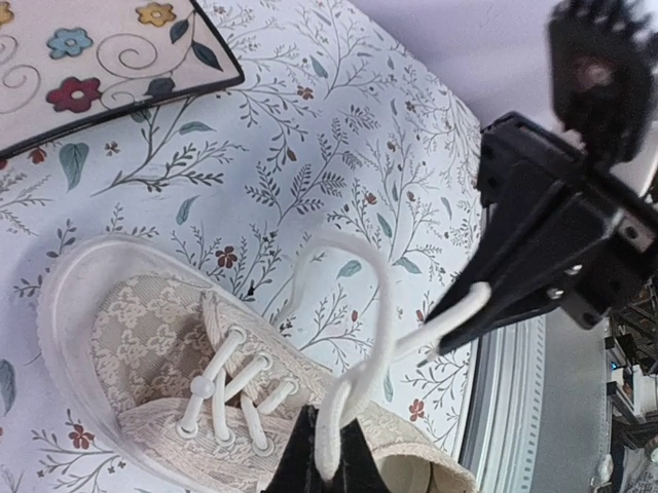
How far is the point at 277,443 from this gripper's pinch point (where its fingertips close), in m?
0.05

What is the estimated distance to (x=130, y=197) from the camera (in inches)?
7.31

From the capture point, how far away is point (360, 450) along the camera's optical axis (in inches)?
2.70

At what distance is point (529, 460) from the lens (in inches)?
12.18

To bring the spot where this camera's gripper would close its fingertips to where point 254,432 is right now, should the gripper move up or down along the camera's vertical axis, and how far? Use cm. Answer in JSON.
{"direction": "down", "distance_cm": 2.3}

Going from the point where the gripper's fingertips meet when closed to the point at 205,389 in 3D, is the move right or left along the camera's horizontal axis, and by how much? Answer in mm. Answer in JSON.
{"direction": "left", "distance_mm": 47}

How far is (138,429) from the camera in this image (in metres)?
0.11

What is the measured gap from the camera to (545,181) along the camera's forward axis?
0.394 feet

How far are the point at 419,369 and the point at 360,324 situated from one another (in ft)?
0.23

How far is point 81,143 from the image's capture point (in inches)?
6.93

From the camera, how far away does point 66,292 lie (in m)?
0.11

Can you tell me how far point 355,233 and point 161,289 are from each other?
6.67 inches

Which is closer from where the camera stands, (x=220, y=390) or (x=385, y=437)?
(x=220, y=390)

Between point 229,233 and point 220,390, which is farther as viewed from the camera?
point 229,233

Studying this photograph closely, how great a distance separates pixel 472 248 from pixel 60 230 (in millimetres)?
376

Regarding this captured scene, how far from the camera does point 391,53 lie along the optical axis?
1.434ft

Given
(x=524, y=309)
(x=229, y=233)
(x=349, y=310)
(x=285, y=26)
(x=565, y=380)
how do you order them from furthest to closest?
(x=565, y=380) → (x=285, y=26) → (x=349, y=310) → (x=229, y=233) → (x=524, y=309)

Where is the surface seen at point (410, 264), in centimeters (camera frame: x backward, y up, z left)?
(-29.9, -2.0, -7.4)

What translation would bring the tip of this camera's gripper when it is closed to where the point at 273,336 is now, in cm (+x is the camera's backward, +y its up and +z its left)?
(-6.4, 0.8, 2.5)

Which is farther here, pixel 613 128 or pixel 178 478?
pixel 178 478

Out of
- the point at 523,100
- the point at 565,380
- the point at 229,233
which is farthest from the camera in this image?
the point at 523,100

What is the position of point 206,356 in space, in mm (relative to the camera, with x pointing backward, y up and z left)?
(-148, -53, 55)

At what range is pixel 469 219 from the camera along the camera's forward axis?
1.270ft

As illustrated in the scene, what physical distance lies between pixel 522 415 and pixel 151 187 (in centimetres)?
42.4

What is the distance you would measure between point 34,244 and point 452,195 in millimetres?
390

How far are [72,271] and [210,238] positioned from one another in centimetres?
9.8

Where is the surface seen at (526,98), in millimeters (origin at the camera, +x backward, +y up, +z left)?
(-515, 254, -354)
